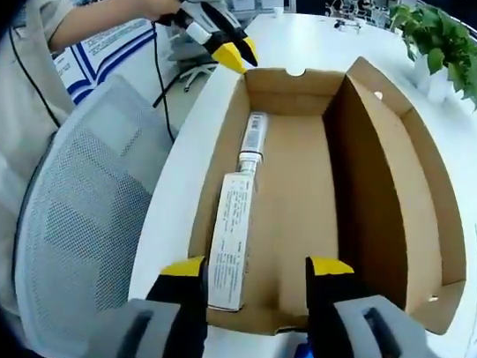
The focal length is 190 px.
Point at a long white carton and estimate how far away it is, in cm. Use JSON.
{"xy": [230, 242], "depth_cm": 13.7}
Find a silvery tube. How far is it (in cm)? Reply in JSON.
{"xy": [254, 137], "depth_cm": 24.0}
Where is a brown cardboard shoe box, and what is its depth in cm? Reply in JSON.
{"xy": [291, 198], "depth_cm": 21.9}
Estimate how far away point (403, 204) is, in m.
0.113
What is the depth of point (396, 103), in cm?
23.7
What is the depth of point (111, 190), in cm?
21.5
